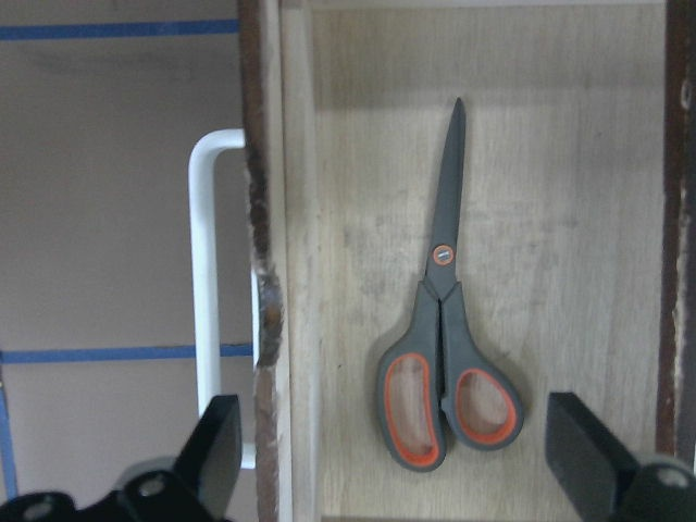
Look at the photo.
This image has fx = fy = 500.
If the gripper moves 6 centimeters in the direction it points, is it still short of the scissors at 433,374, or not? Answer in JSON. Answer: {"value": true}
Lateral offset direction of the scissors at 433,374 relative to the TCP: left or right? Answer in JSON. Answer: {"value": "right"}
